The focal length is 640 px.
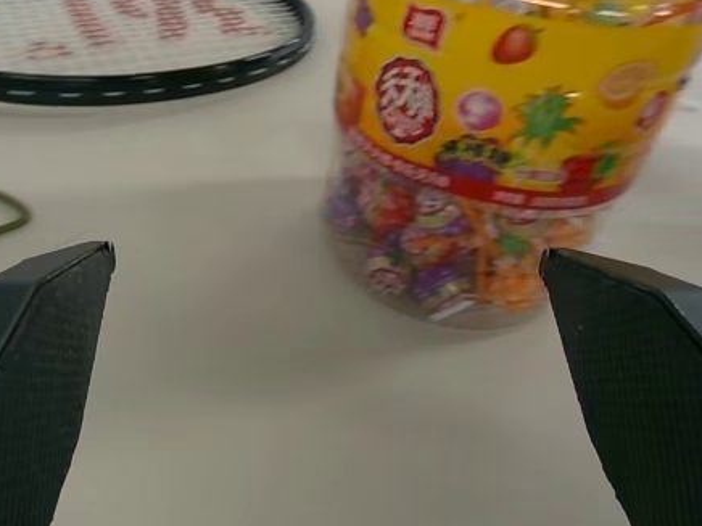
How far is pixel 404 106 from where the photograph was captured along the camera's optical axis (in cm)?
21.7

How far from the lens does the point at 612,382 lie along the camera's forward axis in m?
0.09

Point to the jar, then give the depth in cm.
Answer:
[533,74], 19.5 cm

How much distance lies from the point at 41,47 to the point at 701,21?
400 millimetres

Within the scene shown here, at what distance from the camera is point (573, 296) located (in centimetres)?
9.9

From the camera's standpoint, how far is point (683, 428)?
0.243 ft

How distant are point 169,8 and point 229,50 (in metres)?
0.09

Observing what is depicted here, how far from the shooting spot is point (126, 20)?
46.4cm

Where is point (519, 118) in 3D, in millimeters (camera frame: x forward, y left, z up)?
(205, -53, 46)

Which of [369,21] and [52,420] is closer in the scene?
[52,420]

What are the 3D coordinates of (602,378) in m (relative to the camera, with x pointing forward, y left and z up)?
(0.090, -0.034, -0.015)

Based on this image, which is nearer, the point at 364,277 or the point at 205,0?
the point at 364,277

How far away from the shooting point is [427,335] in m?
0.29

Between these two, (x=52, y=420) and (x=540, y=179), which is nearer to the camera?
(x=52, y=420)

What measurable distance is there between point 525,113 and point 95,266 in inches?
6.01

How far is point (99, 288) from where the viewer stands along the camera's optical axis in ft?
0.31

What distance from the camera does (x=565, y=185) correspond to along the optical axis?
8.92 inches

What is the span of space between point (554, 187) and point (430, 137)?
0.154 feet
